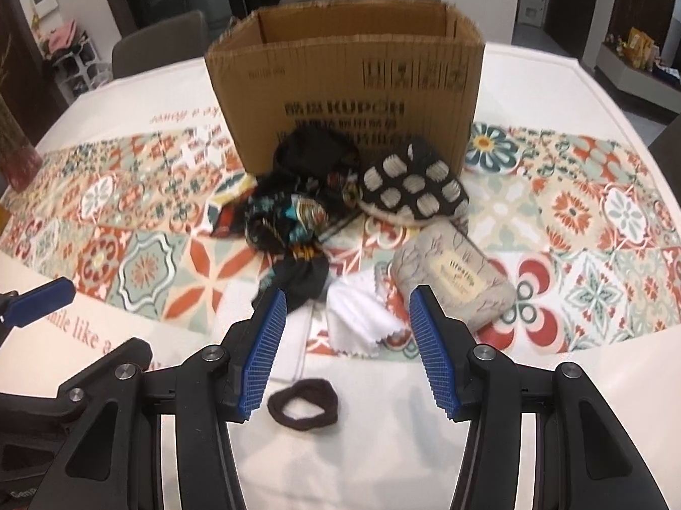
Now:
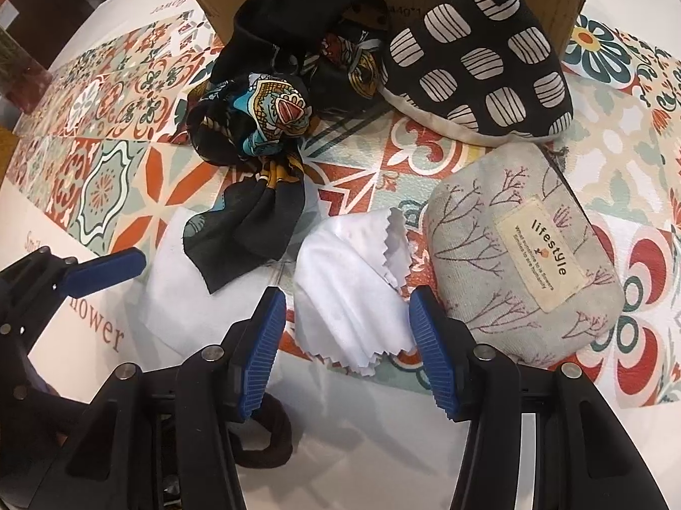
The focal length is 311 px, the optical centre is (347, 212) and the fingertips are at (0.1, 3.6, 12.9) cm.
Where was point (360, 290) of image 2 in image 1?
[363, 308]
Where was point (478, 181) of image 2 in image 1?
[417, 245]
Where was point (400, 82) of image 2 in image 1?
[370, 197]
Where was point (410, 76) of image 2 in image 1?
[375, 193]
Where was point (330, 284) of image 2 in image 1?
[347, 307]
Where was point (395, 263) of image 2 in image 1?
[380, 293]
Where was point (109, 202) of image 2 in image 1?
[157, 279]
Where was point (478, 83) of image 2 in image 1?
[412, 195]
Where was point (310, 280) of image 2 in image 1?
[336, 306]
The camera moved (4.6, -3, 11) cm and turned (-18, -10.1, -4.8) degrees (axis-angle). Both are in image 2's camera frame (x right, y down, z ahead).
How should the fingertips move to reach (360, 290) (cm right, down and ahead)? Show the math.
Match in image 1: (363, 308)
Lens distortion: small
With the camera's turn undone = (363, 308) rotated by (18, 10.1, 4.8) degrees = (413, 212)
Disparity in y = 212 − 290 = -78 px
Pixels from centre = 212 − 212 = 0 px
Depth = (focal length × move down − pixels from centre × move ahead) ÷ disparity = (311 × (-3) − 0 × 11) ÷ (-78) = (-933 − 0) ÷ (-78) = -933 ÷ (-78) = 12.0 cm
Right of the camera = (x − centre x) × depth ÷ focal length = (360 − 347) × 12.0 ÷ 311 = 0.5 cm
Down from the camera = (y − centre y) × depth ÷ focal length = (290 − 212) × 12.0 ÷ 311 = 3.0 cm
Offset = (right, down, depth) − fingertips = (0.5, 3.0, 12.0) − (0.1, 3.6, 12.9) = (0.4, -0.6, -0.9) cm
Between the fingers? yes
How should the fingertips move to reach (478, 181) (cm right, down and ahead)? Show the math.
Match in image 1: (417, 245)
Lens distortion: too large to triangulate
Depth ≈ 12.3 cm
Right of the camera ≈ 5.6 cm
Down from the camera ≈ -1.3 cm
Offset = (right, down, depth) − fingertips = (5.6, -1.3, 12.3) − (0.1, 3.6, 12.9) = (5.5, -4.9, -0.6) cm
Between the fingers? no
